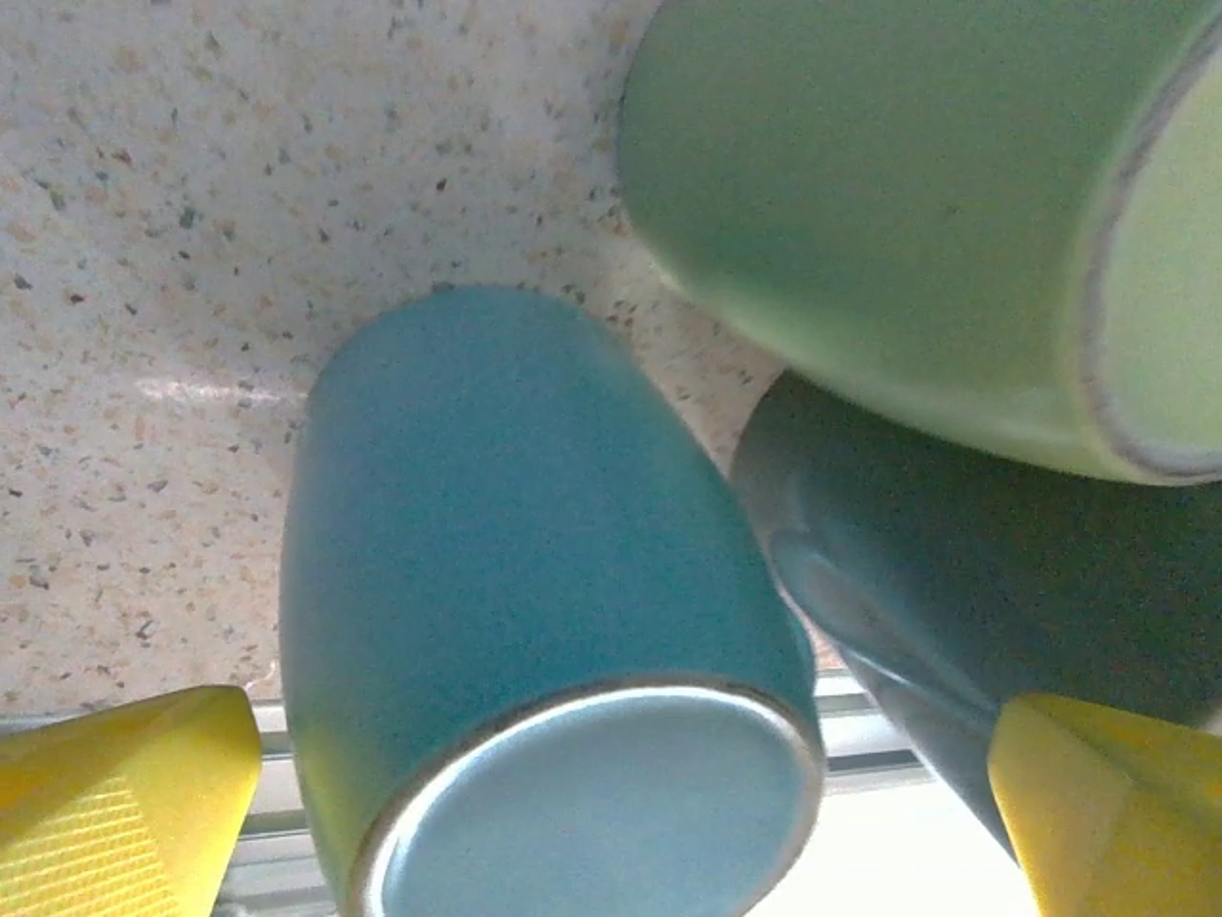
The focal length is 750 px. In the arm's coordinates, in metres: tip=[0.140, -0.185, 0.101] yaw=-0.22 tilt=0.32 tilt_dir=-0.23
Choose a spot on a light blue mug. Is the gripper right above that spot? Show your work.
Light blue mug: at (548, 673)
Going straight down, the gripper lands at: (621, 730)
Error right in the picture ≈ -0.009 m
Error up in the picture ≈ 0.019 m
Picture right, in the arm's axes = (cos(yaw), sin(yaw)) = (cos(-0.22), sin(-0.22)) = (0.976, -0.218)
Picture up, in the arm's axes = (-sin(yaw), cos(yaw)) = (0.218, 0.976)
Move = error right × picture right + error up × picture up = -0.009 × (0.976, -0.218) + 0.019 × (0.218, 0.976) = (-0.005, 0.021) m
Goal = tip + move = (0.140, -0.185) + (-0.005, 0.021) = (0.135, -0.164) m
Distance to move = √((-0.005)² + 0.021²) = 0.022 m
Lined up (within 0.02 m)? 0.022 ≥ 0.02, so no
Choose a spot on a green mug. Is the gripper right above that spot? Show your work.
Green mug: at (948, 201)
Going straight down, the gripper lands at: (621, 730)
Error right in the picture ≈ 0.038 m
Error up in the picture ≈ 0.061 m
Picture right, in the arm's axes = (cos(yaw), sin(yaw)) = (cos(-0.22), sin(-0.22)) = (0.976, -0.218)
Picture up, in the arm's axes = (-sin(yaw), cos(yaw)) = (0.218, 0.976)
Move = error right × picture right + error up × picture up = 0.038 × (0.976, -0.218) + 0.061 × (0.218, 0.976) = (0.050, 0.051) m
Goal = tip + move = (0.140, -0.185) + (0.050, 0.051) = (0.190, -0.134) m
Distance to move = √(0.050² + 0.051²) = 0.071 m
Lined up (within 0.02 m)? 0.071 ≥ 0.02, so no
